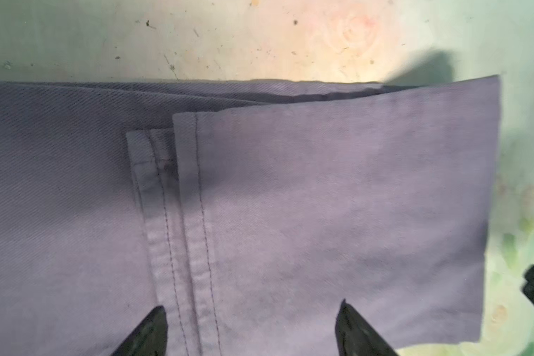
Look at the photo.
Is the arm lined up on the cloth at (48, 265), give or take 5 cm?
no
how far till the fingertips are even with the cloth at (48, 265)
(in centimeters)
3.7
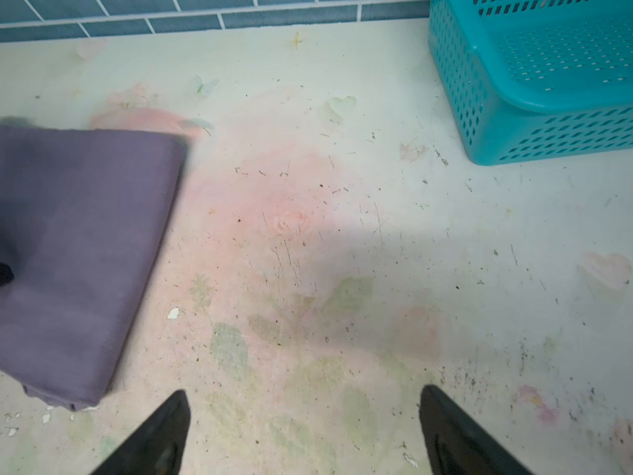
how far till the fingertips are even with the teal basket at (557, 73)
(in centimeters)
30.1
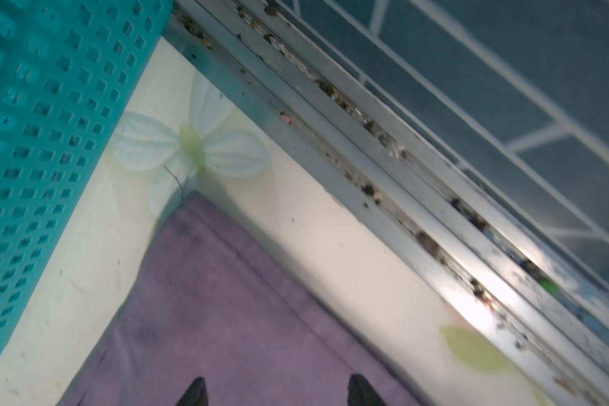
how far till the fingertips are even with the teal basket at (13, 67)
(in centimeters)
5.5
